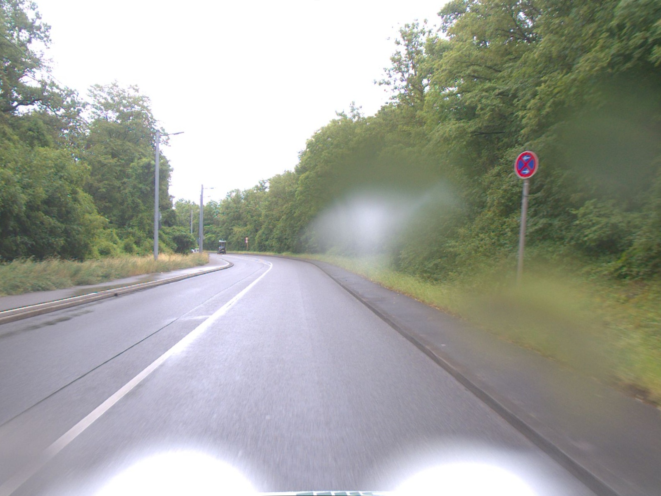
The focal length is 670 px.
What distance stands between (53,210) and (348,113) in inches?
1770

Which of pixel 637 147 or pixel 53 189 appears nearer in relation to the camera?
pixel 637 147

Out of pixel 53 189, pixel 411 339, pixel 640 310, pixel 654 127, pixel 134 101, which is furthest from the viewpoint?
pixel 134 101

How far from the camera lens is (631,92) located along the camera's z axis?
646 inches

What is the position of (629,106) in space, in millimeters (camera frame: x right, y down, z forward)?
(7603, -3426, 17127)

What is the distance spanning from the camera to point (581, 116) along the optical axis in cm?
1811

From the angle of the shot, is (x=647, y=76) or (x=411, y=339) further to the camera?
(x=647, y=76)

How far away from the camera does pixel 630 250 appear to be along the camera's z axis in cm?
1511

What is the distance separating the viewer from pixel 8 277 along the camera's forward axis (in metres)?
19.9

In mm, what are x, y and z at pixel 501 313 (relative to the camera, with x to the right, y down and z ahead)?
(2901, 1054, 11389)

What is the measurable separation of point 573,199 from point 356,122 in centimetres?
5538

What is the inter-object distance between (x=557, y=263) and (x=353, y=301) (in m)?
5.51

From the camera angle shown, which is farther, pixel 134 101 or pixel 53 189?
pixel 134 101

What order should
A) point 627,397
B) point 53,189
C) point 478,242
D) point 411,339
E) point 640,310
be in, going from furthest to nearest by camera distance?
point 53,189 → point 478,242 → point 640,310 → point 411,339 → point 627,397

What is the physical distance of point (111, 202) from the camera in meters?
63.2

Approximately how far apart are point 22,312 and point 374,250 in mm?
41642

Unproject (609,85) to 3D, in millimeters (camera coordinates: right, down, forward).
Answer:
(6383, -3544, 15413)

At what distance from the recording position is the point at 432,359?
9096 mm

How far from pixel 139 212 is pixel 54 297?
1725 inches

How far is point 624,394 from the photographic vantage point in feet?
21.5

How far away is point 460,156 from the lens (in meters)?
27.4

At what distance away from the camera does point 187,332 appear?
12.1 metres

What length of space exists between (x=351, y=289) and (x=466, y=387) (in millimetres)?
15207
